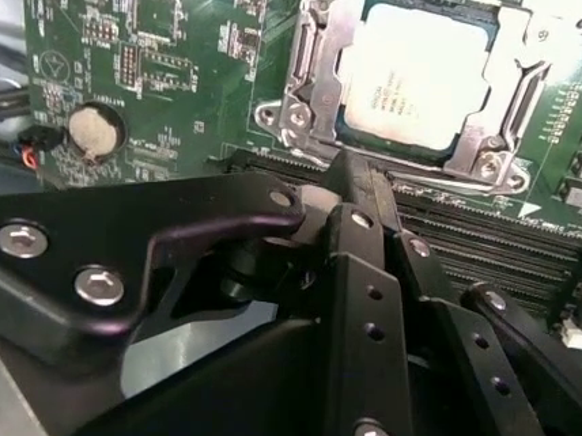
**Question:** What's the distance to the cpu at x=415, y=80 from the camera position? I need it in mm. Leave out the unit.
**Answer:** 177

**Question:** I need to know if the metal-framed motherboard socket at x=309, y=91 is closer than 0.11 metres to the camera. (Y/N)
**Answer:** N

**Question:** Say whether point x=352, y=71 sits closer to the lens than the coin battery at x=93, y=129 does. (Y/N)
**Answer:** Y

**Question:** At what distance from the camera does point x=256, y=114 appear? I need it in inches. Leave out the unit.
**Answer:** 8.0

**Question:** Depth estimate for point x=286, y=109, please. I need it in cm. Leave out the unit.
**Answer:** 19.5

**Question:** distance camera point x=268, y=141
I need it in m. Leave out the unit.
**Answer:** 0.208

